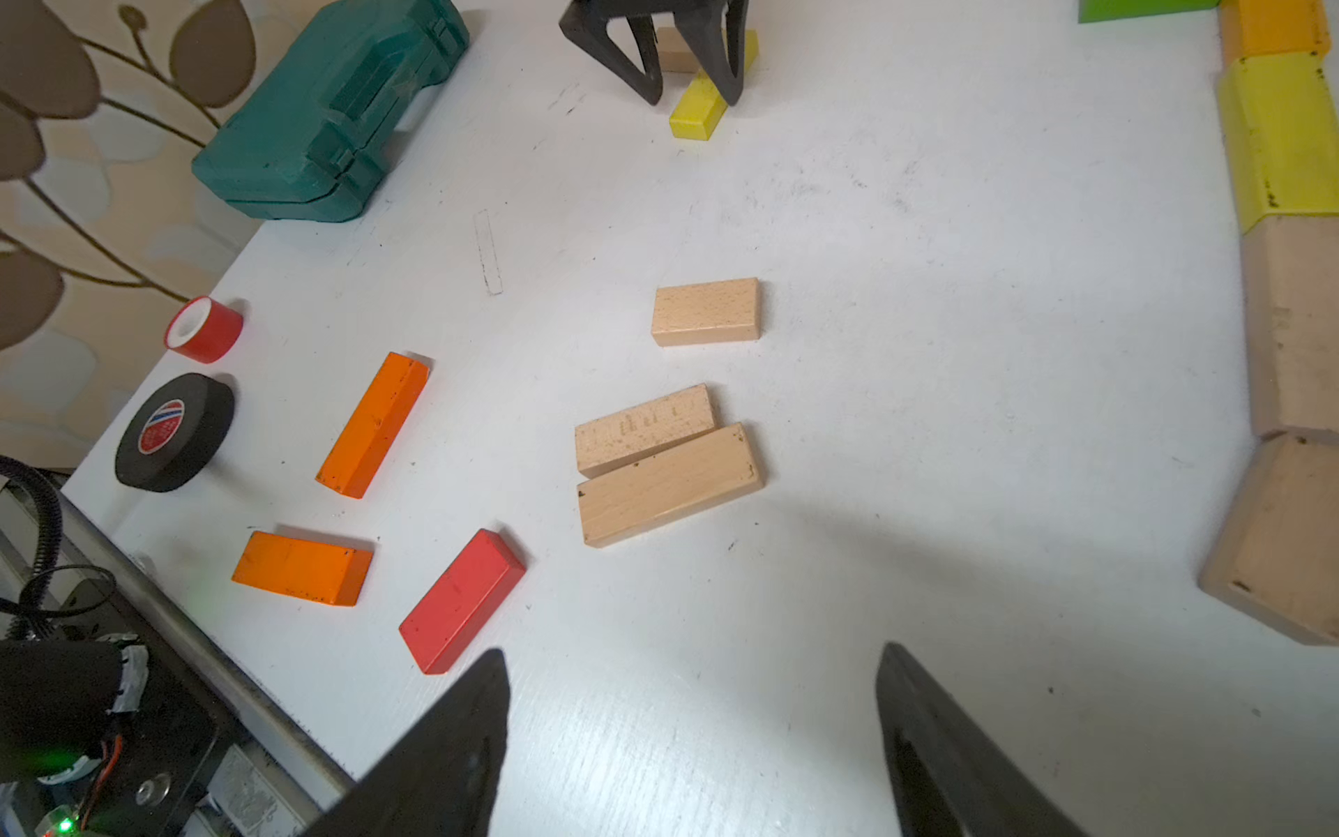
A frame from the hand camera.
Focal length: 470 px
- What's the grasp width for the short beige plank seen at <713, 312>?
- Around 3.3 cm, I'd say.
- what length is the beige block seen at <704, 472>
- I'd put the beige block seen at <704, 472> at 9.0 cm.
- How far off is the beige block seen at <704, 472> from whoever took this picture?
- Somewhere near 22.6 cm.
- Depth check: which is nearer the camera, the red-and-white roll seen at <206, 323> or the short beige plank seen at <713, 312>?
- The short beige plank is closest.
